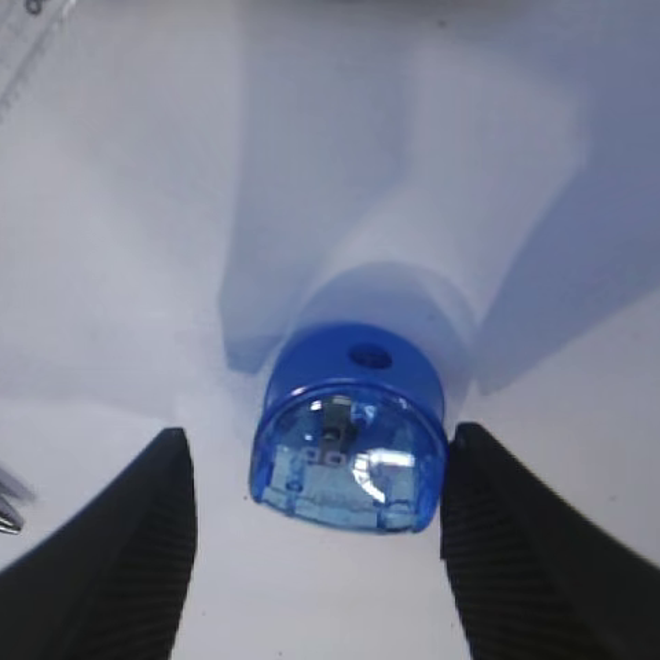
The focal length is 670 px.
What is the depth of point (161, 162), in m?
0.12
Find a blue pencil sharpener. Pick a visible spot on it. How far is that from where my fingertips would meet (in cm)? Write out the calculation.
Where the fingertips would meet: pixel (313, 445), depth: about 12.1 cm
Blue pencil sharpener: pixel (349, 443), depth: about 12.0 cm
Forward = object depth - fingertip depth = 12.0 - 12.1 = -0.1 cm
Right of the fingertips: about 0.6 cm
Down from the fingertips: about -0.1 cm
Distance = sqrt(forward^2 + right^2 + down^2) = sqrt((-0.1)^2 + 0.6^2 + (-0.1)^2) = 0.6 cm
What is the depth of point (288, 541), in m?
0.16
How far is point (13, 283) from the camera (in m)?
0.13
